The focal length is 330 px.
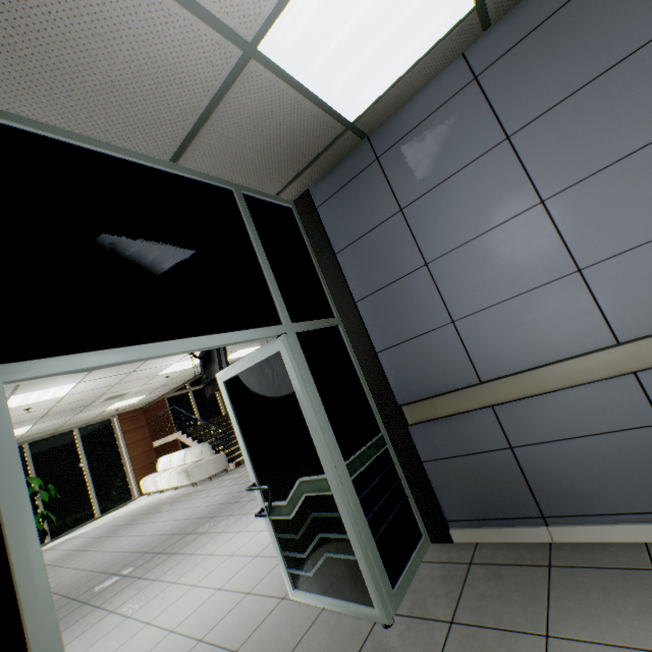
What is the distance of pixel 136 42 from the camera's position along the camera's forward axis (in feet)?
4.84

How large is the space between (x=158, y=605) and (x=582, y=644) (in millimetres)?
3872

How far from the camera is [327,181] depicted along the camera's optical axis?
2.98 m

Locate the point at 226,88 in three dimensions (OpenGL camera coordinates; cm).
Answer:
(-57, 136, -186)

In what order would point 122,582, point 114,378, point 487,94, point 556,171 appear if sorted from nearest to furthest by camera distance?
point 556,171 → point 487,94 → point 122,582 → point 114,378

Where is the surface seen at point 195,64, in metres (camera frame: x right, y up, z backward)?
(-0.67, 1.33, -1.66)

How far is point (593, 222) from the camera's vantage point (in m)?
1.94

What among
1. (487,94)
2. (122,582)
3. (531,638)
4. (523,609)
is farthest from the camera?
(122,582)

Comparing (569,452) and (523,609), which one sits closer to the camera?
(523,609)

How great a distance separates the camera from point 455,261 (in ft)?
7.89

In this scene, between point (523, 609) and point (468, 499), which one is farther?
point (468, 499)

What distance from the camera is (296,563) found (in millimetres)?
2602

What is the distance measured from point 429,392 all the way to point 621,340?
1.23m

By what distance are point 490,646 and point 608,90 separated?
308cm

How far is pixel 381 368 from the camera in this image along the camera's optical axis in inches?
111

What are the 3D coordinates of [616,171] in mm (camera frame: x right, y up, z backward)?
(1656, 879, -1856)

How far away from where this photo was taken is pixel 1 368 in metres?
1.19

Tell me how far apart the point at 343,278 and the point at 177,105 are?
170cm

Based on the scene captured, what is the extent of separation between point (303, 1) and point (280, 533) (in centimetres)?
347

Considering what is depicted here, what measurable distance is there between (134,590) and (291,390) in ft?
13.1

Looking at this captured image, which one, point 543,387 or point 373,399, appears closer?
point 543,387

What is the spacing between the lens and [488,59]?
2.16 m

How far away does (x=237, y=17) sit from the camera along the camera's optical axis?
1.54m
